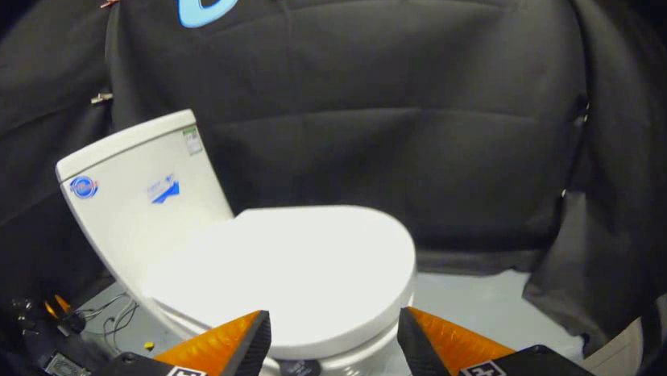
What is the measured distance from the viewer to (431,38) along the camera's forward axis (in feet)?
1.740

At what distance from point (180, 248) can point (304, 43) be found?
26.15 inches

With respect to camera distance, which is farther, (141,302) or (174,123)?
(174,123)

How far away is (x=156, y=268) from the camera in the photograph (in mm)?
416

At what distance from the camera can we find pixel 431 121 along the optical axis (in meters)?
0.623

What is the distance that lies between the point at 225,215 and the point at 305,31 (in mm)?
601

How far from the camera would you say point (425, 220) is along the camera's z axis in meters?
0.738

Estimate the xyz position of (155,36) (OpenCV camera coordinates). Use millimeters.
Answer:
(-746, -751, 733)

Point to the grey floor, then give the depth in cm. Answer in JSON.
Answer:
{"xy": [481, 294], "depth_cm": 57.4}

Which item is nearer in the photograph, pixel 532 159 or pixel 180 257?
pixel 180 257

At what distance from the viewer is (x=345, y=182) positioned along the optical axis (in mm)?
764

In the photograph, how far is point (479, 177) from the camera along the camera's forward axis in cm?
63.7

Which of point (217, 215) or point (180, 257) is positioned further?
point (217, 215)

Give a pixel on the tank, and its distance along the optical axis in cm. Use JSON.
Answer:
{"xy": [142, 194], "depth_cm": 41.8}

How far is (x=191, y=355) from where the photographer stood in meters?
0.081

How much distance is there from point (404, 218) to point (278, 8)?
2.695 feet

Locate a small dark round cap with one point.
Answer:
(300, 369)

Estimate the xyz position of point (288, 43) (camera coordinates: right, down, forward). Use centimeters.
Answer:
(-12.5, -47.2, 63.6)

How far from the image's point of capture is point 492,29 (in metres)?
0.463

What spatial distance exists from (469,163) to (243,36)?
787 mm

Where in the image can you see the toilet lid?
[296,265]
